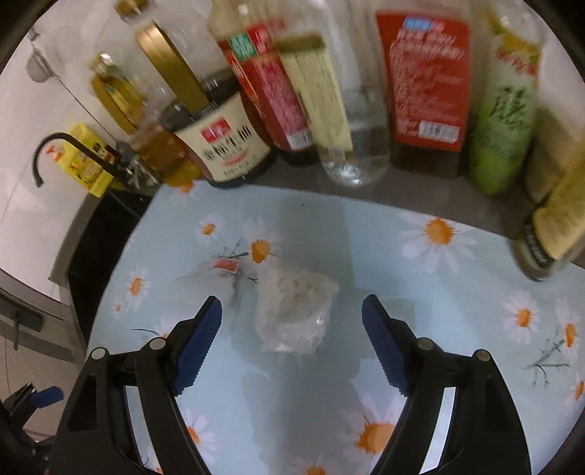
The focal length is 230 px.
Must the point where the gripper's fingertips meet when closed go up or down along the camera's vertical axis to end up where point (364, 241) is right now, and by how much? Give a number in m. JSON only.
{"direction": "up", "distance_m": 0.037}

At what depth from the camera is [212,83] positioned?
15.8cm

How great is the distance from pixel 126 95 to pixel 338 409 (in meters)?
0.36

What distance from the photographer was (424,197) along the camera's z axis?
162mm

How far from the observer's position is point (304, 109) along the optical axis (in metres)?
0.14

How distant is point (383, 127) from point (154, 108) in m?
0.25

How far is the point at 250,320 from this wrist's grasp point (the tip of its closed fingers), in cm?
5.6

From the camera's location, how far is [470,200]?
0.470ft

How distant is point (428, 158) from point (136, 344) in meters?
0.35

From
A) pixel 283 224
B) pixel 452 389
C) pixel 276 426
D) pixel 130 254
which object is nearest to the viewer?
pixel 452 389

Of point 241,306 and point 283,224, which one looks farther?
point 283,224

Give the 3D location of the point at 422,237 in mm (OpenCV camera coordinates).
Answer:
(100, -4, 149)

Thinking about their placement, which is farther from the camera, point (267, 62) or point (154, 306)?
point (154, 306)

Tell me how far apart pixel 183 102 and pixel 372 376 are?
25.0cm

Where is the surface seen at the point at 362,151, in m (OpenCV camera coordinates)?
(0.055, -0.068, 0.153)

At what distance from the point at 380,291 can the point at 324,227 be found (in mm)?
69

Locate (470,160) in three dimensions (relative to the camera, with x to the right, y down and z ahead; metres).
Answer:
(0.152, -0.069, 0.135)

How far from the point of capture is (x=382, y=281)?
0.15m

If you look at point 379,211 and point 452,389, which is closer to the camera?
point 452,389

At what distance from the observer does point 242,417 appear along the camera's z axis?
131 millimetres

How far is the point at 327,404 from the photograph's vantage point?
0.393 feet

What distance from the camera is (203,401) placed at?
5.74 inches

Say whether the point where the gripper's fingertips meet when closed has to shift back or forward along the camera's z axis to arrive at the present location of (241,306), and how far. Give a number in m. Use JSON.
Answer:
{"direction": "forward", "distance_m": 0.047}

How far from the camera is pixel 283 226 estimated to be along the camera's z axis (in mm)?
198

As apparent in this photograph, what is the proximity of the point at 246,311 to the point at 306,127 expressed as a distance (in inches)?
6.49

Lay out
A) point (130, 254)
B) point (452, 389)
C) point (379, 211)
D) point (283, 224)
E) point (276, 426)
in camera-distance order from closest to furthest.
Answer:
point (452, 389)
point (276, 426)
point (379, 211)
point (283, 224)
point (130, 254)

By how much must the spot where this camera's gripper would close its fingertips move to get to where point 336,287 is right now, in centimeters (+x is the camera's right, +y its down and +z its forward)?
(3.2, -0.5, 2.5)
